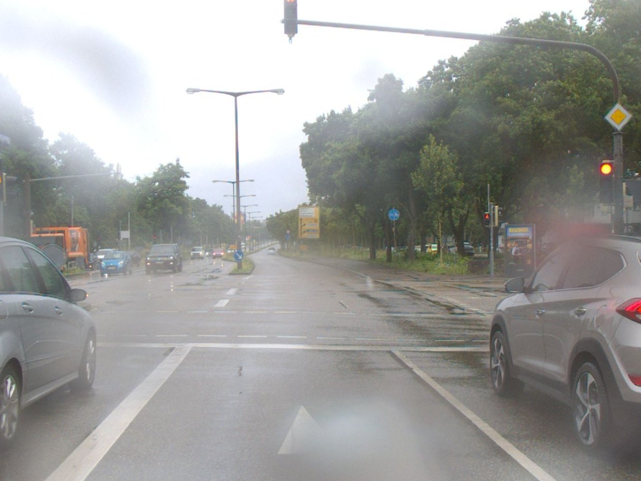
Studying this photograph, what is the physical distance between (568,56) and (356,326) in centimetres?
692

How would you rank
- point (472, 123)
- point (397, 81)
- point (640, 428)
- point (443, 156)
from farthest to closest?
point (397, 81) > point (472, 123) > point (443, 156) > point (640, 428)

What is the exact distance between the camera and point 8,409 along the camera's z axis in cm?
588

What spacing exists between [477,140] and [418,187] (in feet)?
20.7

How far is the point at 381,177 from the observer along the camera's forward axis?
52702 millimetres

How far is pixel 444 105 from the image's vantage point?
52073 millimetres

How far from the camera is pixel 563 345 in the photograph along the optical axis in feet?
23.8

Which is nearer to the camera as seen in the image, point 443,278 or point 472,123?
point 443,278

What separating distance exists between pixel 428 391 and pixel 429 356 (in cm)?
312

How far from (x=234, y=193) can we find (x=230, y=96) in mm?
5324

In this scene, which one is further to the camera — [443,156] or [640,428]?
[443,156]

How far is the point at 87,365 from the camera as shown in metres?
8.66

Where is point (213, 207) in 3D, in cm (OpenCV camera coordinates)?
(-614, -180, 4730)

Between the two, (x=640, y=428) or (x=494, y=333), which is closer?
(x=640, y=428)

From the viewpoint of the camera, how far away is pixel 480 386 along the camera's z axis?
9502 millimetres

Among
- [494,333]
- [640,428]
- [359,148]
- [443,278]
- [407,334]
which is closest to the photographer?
[640,428]

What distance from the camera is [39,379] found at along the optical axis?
699 centimetres

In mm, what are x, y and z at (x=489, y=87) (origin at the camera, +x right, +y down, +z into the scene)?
(10175, -8800, 50441)

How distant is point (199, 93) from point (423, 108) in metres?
14.2

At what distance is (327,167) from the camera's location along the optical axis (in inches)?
2524

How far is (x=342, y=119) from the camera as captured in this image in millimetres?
70985

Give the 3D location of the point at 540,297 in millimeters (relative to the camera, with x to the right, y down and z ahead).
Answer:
(2075, 514, 7865)

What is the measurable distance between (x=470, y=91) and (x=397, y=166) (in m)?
6.41
